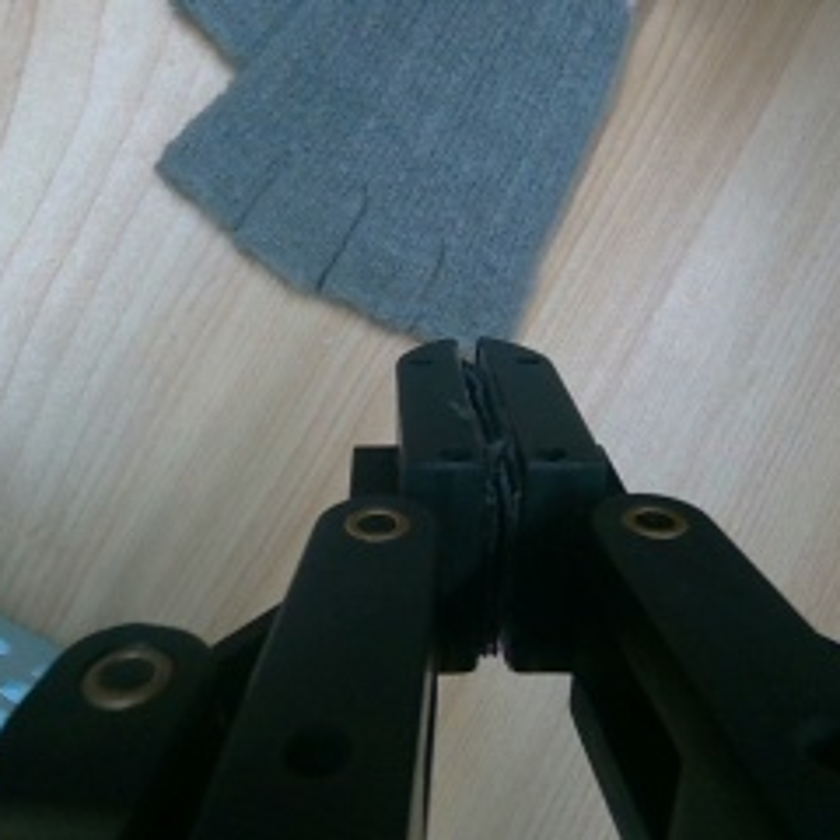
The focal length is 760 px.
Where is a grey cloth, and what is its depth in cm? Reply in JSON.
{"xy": [383, 152], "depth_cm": 18.5}
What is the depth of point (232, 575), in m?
0.18
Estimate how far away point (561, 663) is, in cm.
8.8
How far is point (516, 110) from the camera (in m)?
0.19
